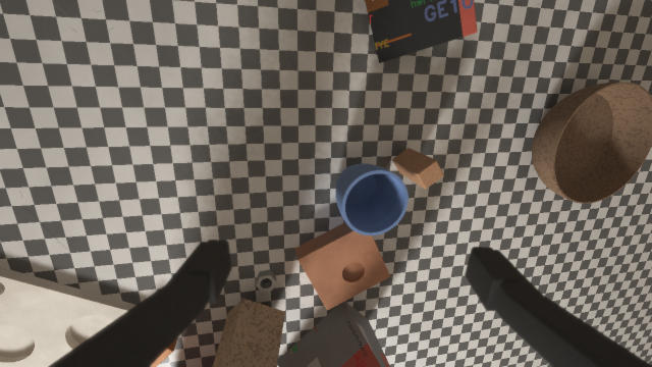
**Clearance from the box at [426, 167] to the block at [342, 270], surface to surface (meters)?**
0.062

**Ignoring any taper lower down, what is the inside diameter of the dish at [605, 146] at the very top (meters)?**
0.127

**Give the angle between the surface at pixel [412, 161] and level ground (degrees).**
90

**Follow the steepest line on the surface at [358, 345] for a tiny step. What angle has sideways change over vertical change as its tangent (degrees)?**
17

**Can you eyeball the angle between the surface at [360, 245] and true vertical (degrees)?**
90

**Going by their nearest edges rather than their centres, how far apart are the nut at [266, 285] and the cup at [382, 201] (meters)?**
0.104

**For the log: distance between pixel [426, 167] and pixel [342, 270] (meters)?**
0.143

